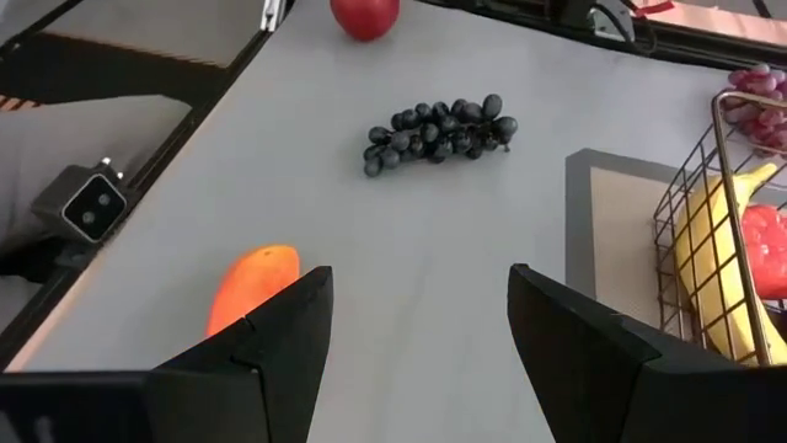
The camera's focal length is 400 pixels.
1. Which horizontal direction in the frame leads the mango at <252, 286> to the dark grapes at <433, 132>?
right
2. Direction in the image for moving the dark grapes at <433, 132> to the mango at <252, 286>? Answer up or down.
down
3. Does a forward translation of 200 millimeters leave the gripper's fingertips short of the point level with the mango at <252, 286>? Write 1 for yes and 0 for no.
0
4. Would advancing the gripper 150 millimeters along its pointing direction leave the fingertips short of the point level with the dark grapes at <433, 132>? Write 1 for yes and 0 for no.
1
